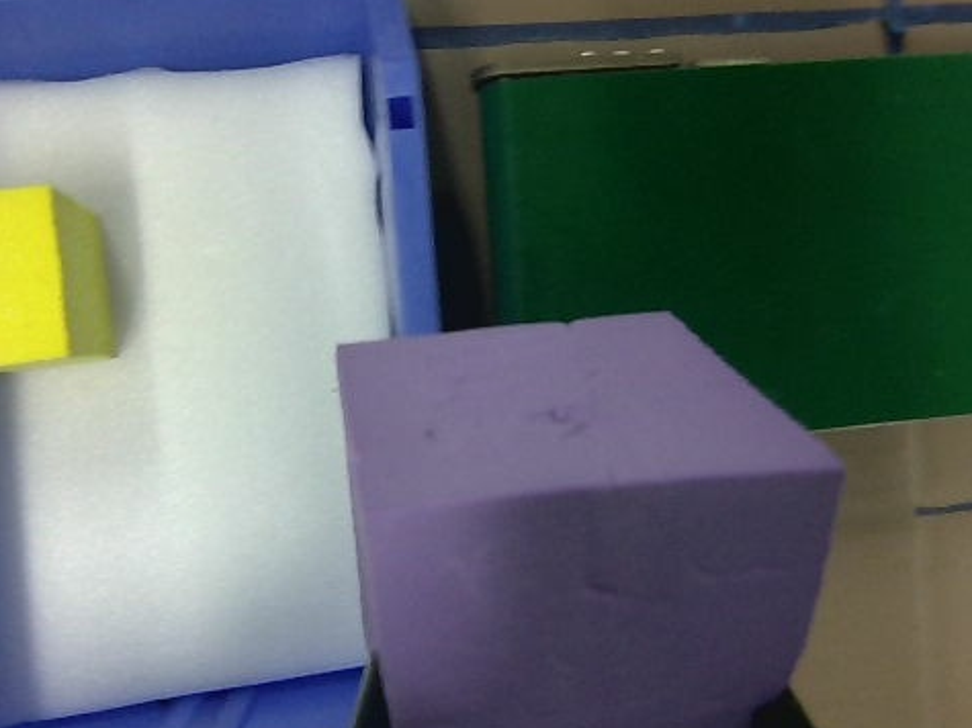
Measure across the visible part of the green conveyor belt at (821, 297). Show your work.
True span ≈ 14.5 cm
Opposite edges: (810, 64), (828, 425)
Span in pixels = √((828 − 810)² + (425 − 64)²) = 361 px
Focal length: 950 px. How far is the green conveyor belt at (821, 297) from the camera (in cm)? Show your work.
Depth = focal length × true span / span in pixels = 950 × 14.5 / 361 = 38.2 cm
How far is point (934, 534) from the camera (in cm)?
46.1
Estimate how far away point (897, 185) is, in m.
0.382
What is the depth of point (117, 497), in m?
0.386
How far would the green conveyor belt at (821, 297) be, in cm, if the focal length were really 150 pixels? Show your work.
Depth = focal length × true span / span in pixels = 150 × 14.5 / 361 = 6.0 cm
